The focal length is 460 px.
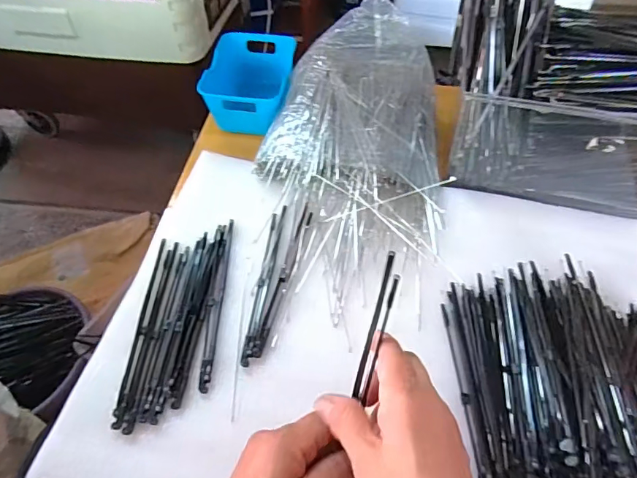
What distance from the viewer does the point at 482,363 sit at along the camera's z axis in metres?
0.400

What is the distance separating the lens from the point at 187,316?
1.400 feet

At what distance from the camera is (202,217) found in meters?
0.500

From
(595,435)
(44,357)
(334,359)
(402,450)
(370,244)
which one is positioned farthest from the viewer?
(44,357)

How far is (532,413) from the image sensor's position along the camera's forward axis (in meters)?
0.352

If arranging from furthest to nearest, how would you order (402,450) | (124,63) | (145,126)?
1. (145,126)
2. (124,63)
3. (402,450)

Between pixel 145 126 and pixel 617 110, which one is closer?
pixel 617 110

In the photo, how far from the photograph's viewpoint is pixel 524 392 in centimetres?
36.4

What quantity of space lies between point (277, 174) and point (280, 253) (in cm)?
9.4

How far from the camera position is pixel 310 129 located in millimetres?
527

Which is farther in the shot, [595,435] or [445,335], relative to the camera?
[445,335]

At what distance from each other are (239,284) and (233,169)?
148mm

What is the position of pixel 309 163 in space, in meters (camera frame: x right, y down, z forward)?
(-0.010, -0.083, 0.506)

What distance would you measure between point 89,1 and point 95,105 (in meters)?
0.379

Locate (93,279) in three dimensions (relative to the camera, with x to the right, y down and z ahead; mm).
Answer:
(-518, 94, 1059)

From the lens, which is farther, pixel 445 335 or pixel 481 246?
pixel 481 246

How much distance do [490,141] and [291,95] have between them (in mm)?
240

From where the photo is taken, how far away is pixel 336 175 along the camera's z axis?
502mm

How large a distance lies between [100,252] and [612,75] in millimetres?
1038

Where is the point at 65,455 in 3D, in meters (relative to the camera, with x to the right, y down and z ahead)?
(-0.194, 0.166, 0.351)

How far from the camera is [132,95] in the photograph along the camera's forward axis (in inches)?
46.29

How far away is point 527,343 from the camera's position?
15.31 inches

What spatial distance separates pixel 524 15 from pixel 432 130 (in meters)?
0.153
